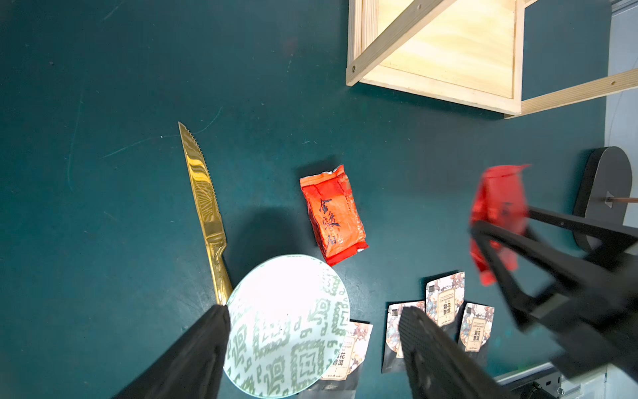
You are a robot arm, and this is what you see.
1. Give your best guess for how wide the packet at [340, 233] is. Tell me briefly.
5.2 centimeters, roughly.
2. the depth at the packet at [340, 233]? Tell me briefly.
Maybe 24.4 centimeters.
3. Compute the real length of the packet at [340, 233]. Answer in a sentence.
It measures roughly 9.4 centimeters.
4. Which has the lower depth value, the bag at [499, 206] or the green-patterned bowl? Answer in a sentence.
The bag sits closer.
